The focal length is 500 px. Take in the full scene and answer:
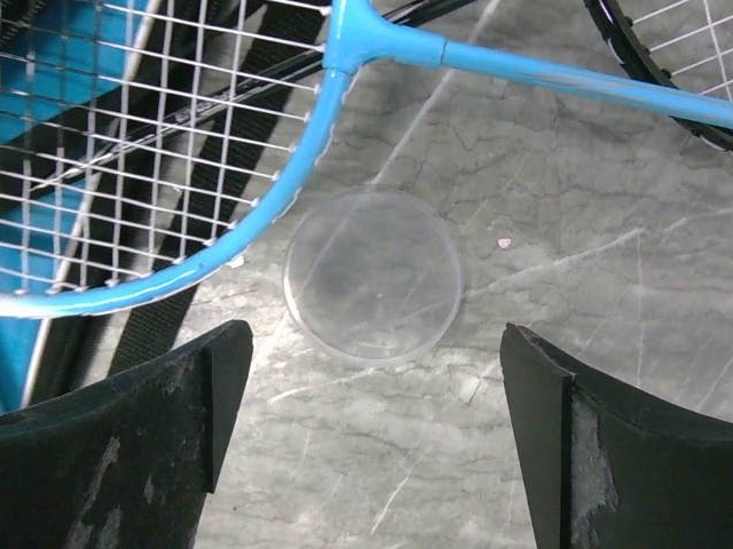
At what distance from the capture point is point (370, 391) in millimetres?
192

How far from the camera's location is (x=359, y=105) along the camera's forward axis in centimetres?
16.7

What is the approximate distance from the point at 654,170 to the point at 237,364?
0.480ft

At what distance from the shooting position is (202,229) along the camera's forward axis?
0.183m

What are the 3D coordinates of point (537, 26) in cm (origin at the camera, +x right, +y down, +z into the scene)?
(5.4, -7.9, 15.3)

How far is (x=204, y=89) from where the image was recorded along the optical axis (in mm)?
164

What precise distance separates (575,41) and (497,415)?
13.4 centimetres

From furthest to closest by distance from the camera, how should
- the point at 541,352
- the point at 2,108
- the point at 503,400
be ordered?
the point at 503,400 > the point at 2,108 > the point at 541,352

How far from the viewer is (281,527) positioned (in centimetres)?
21.4

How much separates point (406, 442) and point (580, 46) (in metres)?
0.155

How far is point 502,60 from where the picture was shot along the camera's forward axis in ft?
0.427

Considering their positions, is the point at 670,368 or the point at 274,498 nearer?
the point at 670,368

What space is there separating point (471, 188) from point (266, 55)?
80 mm

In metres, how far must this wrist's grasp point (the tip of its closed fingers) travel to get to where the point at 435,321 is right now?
0.040

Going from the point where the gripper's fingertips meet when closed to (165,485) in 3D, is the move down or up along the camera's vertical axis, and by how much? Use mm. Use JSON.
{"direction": "down", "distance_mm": 23}

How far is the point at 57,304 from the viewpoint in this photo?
0.501 feet

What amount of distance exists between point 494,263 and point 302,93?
3.45 inches

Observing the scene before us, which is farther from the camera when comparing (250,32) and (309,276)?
(309,276)

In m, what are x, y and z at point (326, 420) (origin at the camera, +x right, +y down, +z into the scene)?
(-0.015, 0.058, 0.198)

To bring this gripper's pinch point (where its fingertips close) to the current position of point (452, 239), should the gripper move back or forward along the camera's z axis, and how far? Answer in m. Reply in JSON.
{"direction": "forward", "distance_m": 0.024}

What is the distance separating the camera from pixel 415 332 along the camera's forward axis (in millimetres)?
184

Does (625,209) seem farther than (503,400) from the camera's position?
No

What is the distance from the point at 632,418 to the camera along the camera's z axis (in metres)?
0.071

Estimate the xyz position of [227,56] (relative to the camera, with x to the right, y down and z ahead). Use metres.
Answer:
(-0.044, -0.070, 0.161)

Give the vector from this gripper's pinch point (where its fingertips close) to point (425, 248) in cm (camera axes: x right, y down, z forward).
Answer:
(1.8, -2.7, 2.6)

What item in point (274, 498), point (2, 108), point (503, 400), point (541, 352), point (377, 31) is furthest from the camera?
point (274, 498)

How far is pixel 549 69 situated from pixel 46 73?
14.8 cm
